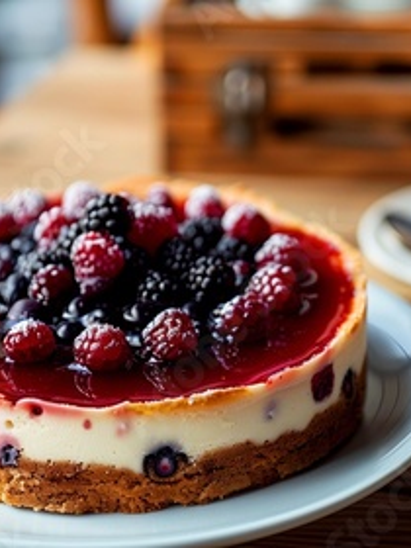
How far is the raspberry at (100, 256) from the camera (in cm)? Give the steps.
Opposite edges: (70, 256), (125, 257)
Real size ~ 2.2 cm
Size in the image = sqrt((125 - 70)**2 + (257 - 256)**2) = 55 px
Focal length ~ 1990 px
Depth = focal length * real size / size in the image = 1990 * 2.2 / 55 = 79.6 cm
